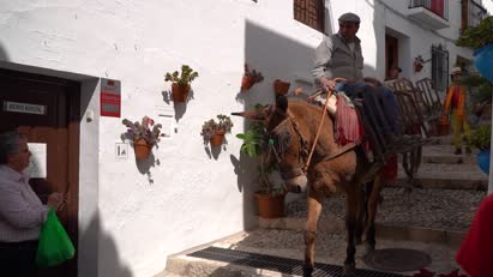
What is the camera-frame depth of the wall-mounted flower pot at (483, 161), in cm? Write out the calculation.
Edge pixels: (487, 148), (486, 174)
Actual size parallel to the image plane ≈ 21.4 cm
Apparent size = √((487 − 486)² + (174 − 148)²) = 26 px
Focal length ≈ 430 px
Distance from the camera = focal length × actual size / apparent size = 430 × 21.4 / 26 = 353.9 cm
